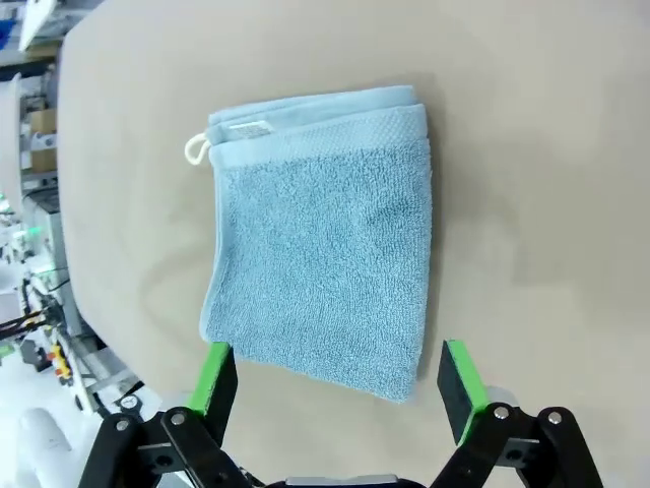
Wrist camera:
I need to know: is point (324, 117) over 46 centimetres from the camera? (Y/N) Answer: N.
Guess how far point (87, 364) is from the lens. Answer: The depth is 170.9 centimetres.
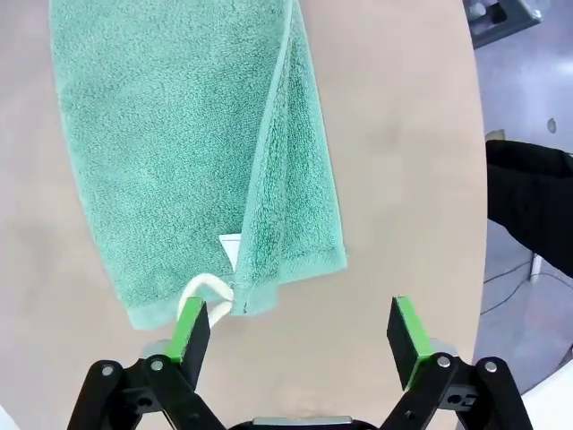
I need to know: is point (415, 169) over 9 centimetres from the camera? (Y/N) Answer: Y.
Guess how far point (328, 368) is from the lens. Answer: The depth is 27.3 centimetres.
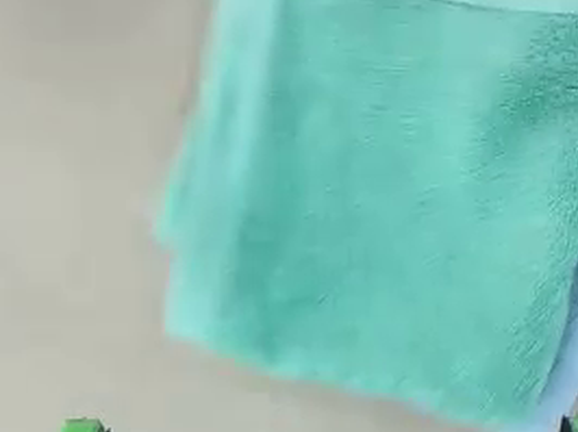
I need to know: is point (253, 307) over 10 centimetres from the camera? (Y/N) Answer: Y.
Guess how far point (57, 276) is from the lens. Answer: The depth is 41.7 centimetres.
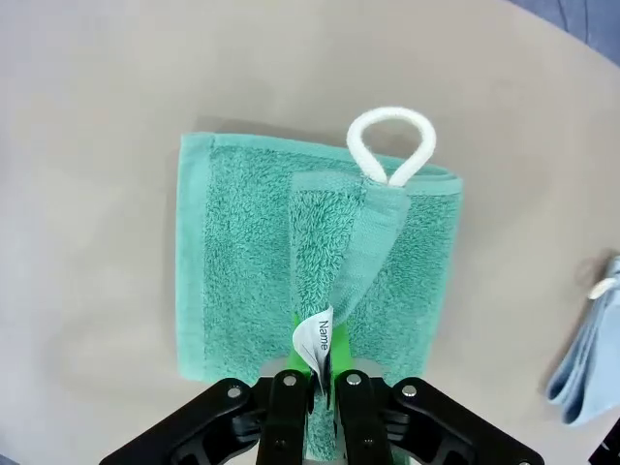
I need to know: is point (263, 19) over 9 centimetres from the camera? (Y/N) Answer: Y.
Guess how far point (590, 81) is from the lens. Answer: The depth is 19.6 centimetres.
